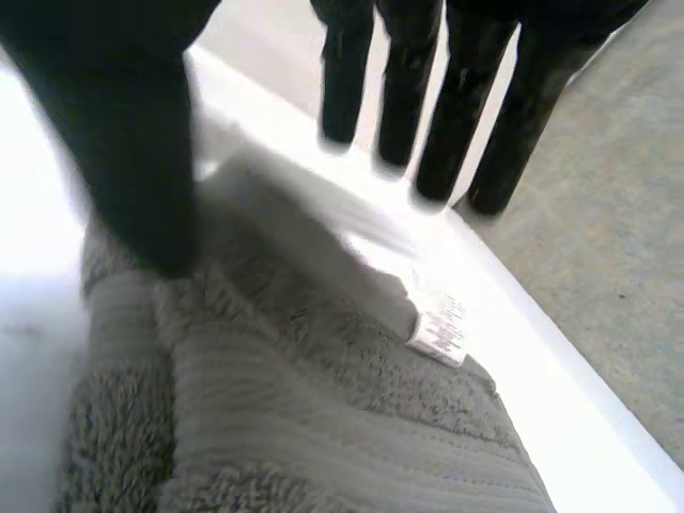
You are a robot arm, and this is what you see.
Of point (584, 491) and point (549, 354), the one in front from the camera's view is point (584, 491).
Of point (360, 146) and point (616, 461), the one in front from the camera's view is point (616, 461).
Of point (494, 293) and point (530, 387), the one in front from the camera's view is point (530, 387).
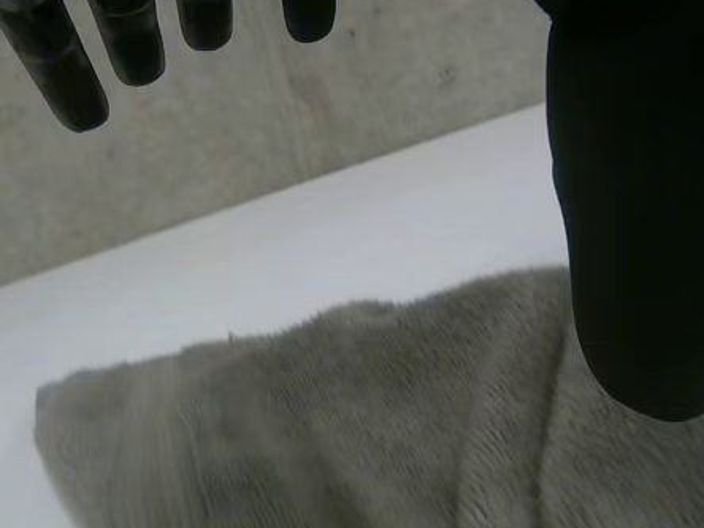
Of point (227, 286) and point (208, 218), the one in front from the camera's view is point (227, 286).
Of point (53, 378) and point (227, 191), the one in front from the camera's view is point (53, 378).
